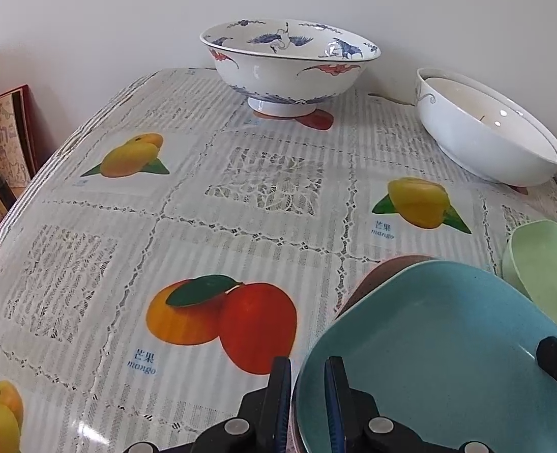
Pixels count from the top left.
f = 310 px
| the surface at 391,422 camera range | 6.8 centimetres |
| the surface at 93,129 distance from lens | 29.7 centimetres |
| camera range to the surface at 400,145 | 29.8 centimetres |
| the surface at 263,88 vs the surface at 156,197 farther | The surface at 263,88 |
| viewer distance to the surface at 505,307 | 13.1 centimetres |
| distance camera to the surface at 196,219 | 20.7 centimetres |
